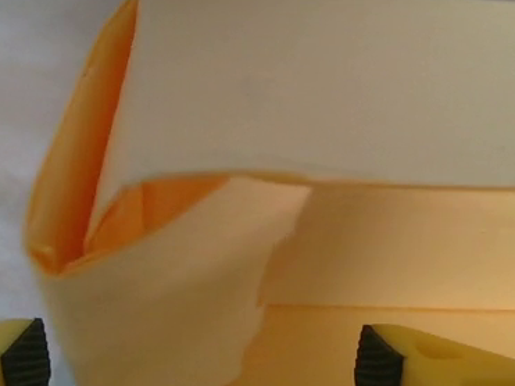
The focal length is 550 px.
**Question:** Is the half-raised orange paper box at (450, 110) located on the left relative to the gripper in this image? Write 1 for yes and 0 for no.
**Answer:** 0

